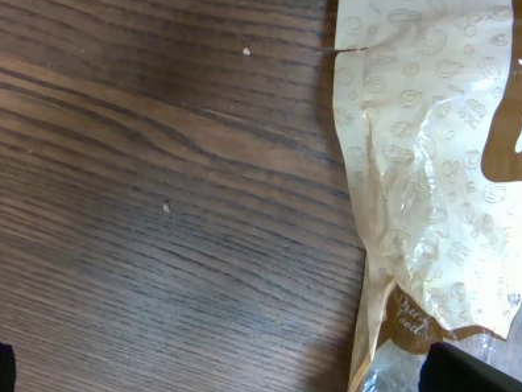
1. Project the fingertip-to-packet vector onto the approach axis: how long is it (cm)? Format: JSON
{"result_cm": 4.6}
2. Tell me the horizontal and vertical moves to align the end effector with the packet. (Unit: cm) Format: JSON Positive means right and up.
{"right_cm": 7.2, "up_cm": 5.8}
